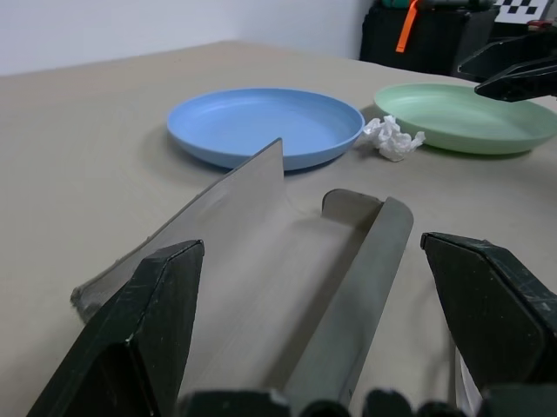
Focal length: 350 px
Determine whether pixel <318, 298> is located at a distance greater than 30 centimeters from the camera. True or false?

False

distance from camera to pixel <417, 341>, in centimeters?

Approximately 15.3 centimeters

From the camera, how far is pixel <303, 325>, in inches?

Approximately 6.4 inches

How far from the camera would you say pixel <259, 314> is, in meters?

Approximately 0.167 meters

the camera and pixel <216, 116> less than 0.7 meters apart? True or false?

True

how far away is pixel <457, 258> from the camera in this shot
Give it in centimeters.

Approximately 8.5 centimeters

